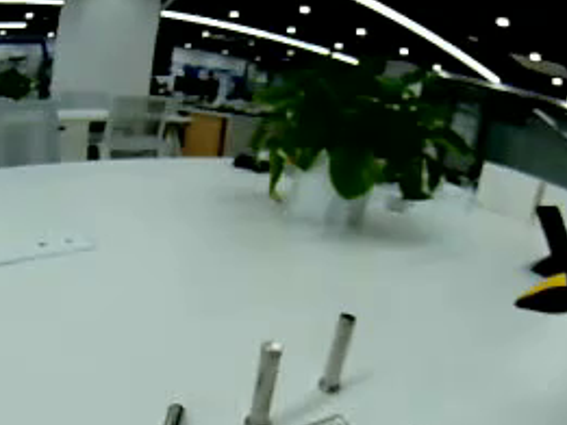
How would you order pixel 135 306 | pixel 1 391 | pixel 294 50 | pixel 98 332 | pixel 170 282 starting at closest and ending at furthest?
1. pixel 1 391
2. pixel 98 332
3. pixel 135 306
4. pixel 170 282
5. pixel 294 50

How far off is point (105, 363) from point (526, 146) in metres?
6.251

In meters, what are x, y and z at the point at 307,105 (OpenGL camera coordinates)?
(0.039, 0.176, -0.741)

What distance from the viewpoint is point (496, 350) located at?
436 millimetres

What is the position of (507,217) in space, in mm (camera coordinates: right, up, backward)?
(733, 16, -1407)

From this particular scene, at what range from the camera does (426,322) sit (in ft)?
1.540

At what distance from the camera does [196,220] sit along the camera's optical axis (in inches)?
27.13

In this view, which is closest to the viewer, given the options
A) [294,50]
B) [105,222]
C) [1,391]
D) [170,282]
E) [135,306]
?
[1,391]

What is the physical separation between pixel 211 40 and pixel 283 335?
6.547 metres

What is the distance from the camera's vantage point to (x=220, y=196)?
0.877 m

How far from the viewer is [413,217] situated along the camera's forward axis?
3.372 feet

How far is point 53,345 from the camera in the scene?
12.08 inches

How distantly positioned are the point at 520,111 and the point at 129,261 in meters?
6.217

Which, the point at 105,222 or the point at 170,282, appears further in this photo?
the point at 105,222

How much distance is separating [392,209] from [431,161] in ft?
0.923

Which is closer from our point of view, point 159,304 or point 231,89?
point 159,304

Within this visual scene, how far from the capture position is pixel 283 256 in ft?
1.923

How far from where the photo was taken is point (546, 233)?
30.96 inches

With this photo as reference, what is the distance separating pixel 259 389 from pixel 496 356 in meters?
0.288

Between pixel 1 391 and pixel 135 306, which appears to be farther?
pixel 135 306

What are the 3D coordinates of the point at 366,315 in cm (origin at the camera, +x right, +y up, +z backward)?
(8.5, -10.3, -46.0)

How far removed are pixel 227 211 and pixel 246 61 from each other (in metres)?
6.128

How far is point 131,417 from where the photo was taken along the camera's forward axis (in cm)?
25.0
